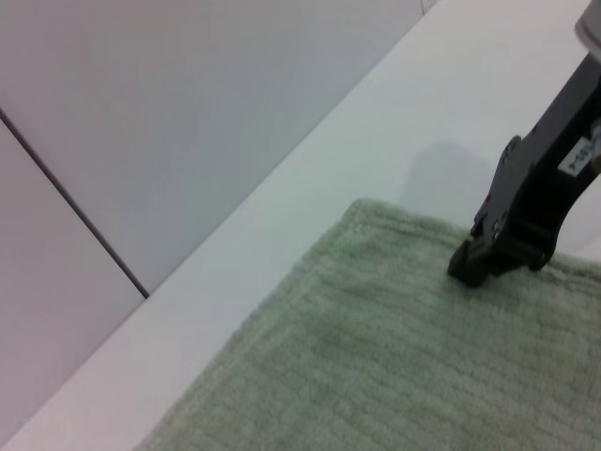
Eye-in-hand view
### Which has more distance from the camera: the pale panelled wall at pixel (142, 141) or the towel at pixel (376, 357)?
The pale panelled wall, it's more distant.

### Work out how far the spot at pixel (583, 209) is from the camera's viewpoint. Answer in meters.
0.348 m, roughly.

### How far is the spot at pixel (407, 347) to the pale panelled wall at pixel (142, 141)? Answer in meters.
About 0.213 m apart.

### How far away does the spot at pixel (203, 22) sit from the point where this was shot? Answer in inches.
Approximately 15.1 in.

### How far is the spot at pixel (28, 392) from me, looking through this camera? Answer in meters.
0.374 m.

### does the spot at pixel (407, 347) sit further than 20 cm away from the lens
Yes

